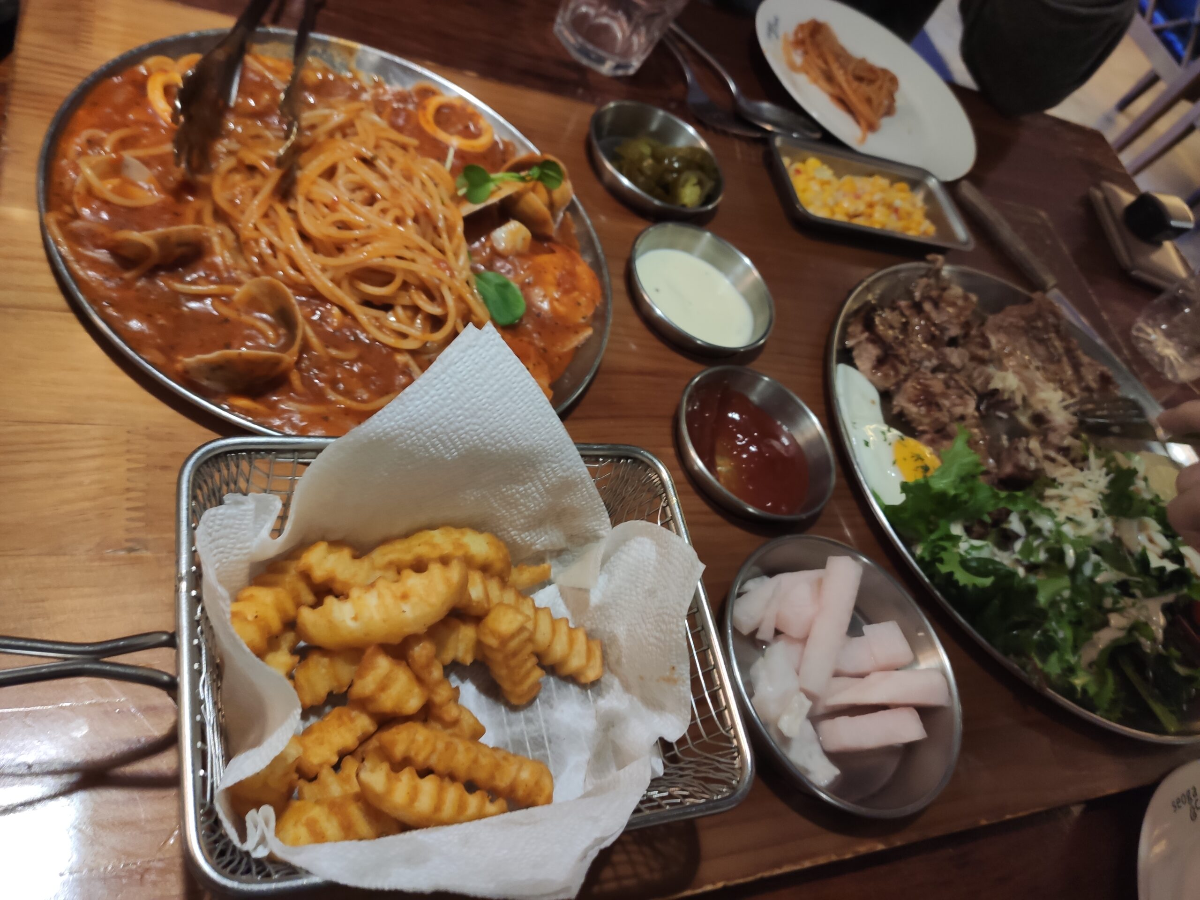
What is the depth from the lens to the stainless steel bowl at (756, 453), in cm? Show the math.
Edges: (678, 445), (830, 446)
Real size across the view ≈ 7.5 cm
Apparent size = √((830 - 678)² + (446 - 445)²) = 152 px
Focal length ≈ 900 px
Depth = focal length × real size / apparent size = 900 × 7.5 / 152 = 44.4 cm
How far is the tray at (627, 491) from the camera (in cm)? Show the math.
Edges: (177, 673), (728, 673)
Real size across the view ≈ 19.0 cm
Apparent size = 728 - 177 = 551 px
Depth = focal length × real size / apparent size = 900 × 19.0 / 551 = 31.0 cm
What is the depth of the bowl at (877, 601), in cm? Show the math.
Edges: (842, 543), (842, 810)
Real size across the view ≈ 11.5 cm
Apparent size = 810 - 543 = 267 px
Depth = focal length × real size / apparent size = 900 × 11.5 / 267 = 38.8 cm
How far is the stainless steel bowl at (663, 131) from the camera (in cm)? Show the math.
Edges: (590, 122), (719, 201)
Real size across the view ≈ 9.0 cm
Apparent size = √((719 - 590)² + (201 - 122)²) = 151 px
Depth = focal length × real size / apparent size = 900 × 9.0 / 151 = 53.6 cm
